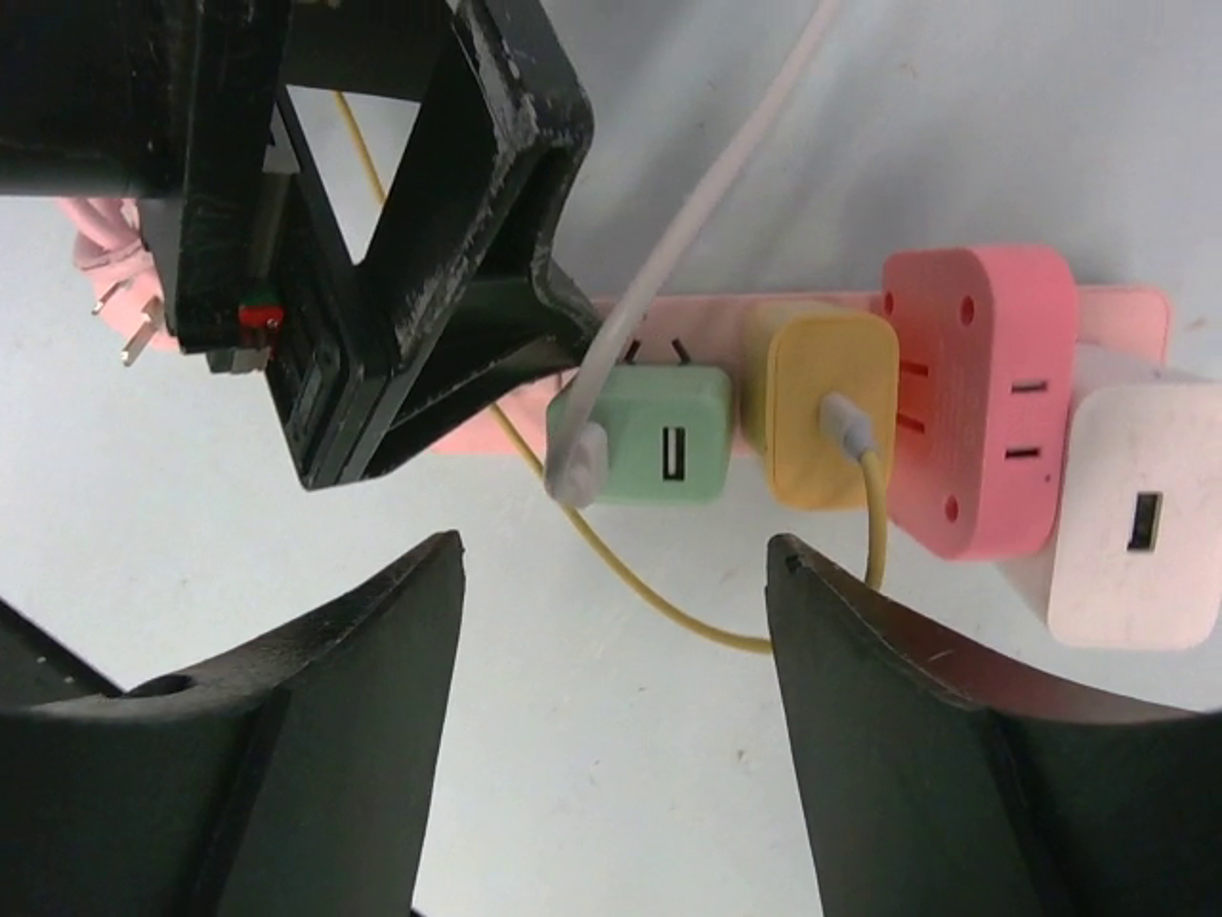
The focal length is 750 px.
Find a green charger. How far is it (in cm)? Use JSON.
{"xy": [663, 415], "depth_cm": 16.3}
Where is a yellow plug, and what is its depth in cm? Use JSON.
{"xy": [812, 348], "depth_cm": 15.6}
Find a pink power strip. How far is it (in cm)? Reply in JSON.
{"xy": [1127, 319], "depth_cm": 18.7}
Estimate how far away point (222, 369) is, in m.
0.145
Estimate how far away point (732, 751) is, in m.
0.252
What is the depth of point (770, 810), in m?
0.254
